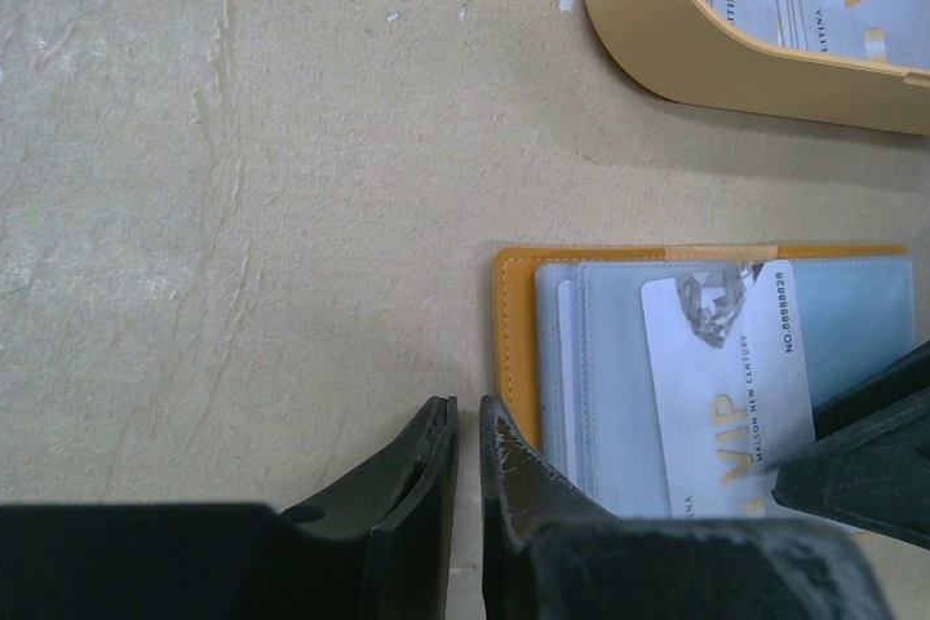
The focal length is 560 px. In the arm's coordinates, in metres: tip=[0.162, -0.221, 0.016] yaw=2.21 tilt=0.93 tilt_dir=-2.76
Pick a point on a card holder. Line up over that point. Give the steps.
Card holder: at (518, 336)
Spot straight below the gripper: (460, 406)
Error right in the image ~ 0.015 m
Error up in the image ~ 0.020 m
Image right, in the arm's axes = (cos(yaw), sin(yaw)) = (cos(2.21), sin(2.21)) = (-0.597, 0.803)
Image up, in the arm's axes = (-sin(yaw), cos(yaw)) = (-0.803, -0.597)
Move = error right * image right + error up * image up = 0.015 * (-0.597, 0.803) + 0.020 * (-0.803, -0.597) = (-0.025, 0.000) m
Target = tip + move = (0.162, -0.221) + (-0.025, 0.000) = (0.137, -0.221) m
Distance to move = sqrt((-0.025)**2 + 0.000**2) = 0.025 m
Already lined up (within 0.02 m)? 0.025 >= 0.02, so no
